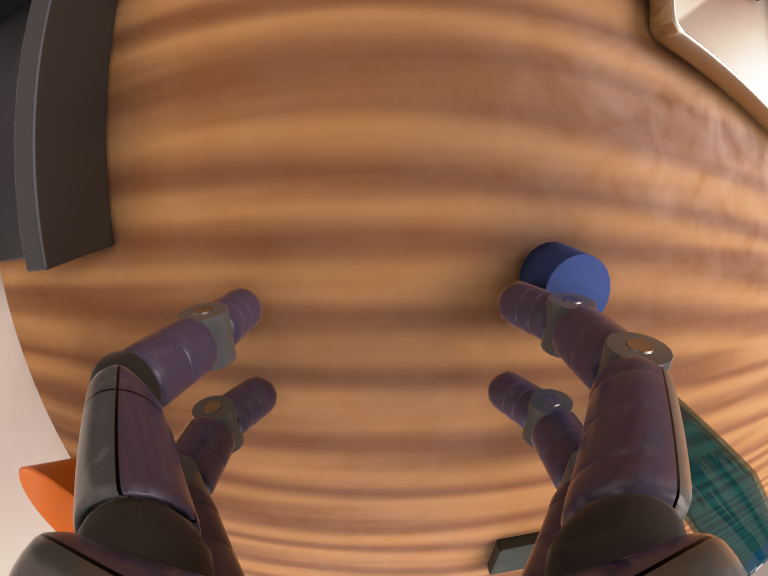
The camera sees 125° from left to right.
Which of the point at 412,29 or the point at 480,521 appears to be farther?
the point at 480,521

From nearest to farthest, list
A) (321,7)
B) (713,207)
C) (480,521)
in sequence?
(321,7) → (713,207) → (480,521)

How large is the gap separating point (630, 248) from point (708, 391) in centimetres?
17.9

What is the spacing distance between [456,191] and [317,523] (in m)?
0.251

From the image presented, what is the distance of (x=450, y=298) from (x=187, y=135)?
0.511 feet

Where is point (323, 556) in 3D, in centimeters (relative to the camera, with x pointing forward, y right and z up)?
(24.2, -5.3, -23.5)

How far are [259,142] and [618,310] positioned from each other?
0.700 ft

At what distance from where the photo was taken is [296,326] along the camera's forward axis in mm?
175

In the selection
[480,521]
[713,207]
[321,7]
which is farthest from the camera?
[480,521]

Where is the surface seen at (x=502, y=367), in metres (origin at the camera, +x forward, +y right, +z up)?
(0.184, 0.065, -0.044)

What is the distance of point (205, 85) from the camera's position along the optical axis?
137 millimetres

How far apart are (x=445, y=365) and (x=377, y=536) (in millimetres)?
167

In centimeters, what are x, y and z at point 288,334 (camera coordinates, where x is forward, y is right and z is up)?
(17.6, -4.9, -2.4)

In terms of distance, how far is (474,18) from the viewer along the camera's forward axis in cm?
12.9

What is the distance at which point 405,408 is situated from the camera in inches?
7.50

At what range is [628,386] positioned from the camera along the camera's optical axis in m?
0.061

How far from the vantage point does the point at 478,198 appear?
0.157 meters

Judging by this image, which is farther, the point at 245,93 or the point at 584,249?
the point at 584,249

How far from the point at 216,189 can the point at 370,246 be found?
8.1 cm

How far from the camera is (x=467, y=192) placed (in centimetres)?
15.6

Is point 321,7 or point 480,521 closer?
point 321,7

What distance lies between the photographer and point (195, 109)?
141mm

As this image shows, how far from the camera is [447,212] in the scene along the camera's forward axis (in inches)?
6.24
